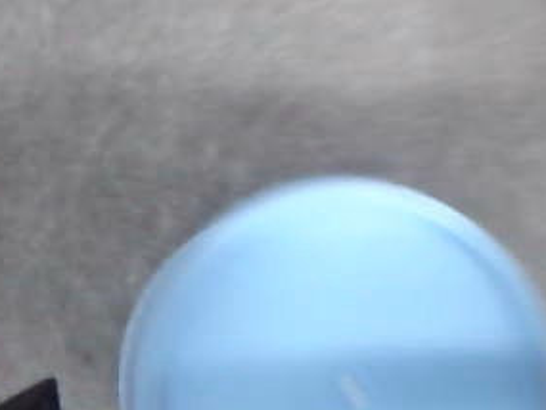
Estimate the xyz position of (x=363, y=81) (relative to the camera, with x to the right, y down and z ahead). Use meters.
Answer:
(0.025, -0.035, 0.241)

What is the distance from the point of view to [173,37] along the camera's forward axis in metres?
0.24

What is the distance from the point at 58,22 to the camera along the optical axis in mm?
241

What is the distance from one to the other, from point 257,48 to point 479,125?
6.6 cm

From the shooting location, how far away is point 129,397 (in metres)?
0.12

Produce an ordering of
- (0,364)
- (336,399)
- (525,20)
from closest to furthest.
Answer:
1. (336,399)
2. (0,364)
3. (525,20)

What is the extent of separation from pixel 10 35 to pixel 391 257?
15.4cm

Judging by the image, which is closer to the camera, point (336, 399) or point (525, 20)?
point (336, 399)

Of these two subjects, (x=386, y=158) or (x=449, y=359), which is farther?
(x=386, y=158)

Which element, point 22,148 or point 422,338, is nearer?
point 422,338

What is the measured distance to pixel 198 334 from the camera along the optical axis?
118 millimetres

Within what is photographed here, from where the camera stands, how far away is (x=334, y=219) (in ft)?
0.40

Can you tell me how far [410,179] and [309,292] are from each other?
0.12m

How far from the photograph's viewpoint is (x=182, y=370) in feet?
0.39

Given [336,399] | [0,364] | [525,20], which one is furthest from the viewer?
[525,20]

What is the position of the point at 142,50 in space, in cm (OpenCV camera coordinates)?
(-3.4, -4.1, 24.0)

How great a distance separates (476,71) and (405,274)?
137 mm

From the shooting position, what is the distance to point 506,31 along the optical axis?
0.808 ft

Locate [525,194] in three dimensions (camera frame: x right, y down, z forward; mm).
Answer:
(71, -3, 237)

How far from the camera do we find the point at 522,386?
12.1cm

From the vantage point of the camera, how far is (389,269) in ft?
0.40

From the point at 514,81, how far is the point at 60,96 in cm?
12.4

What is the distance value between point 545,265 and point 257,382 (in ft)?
0.46
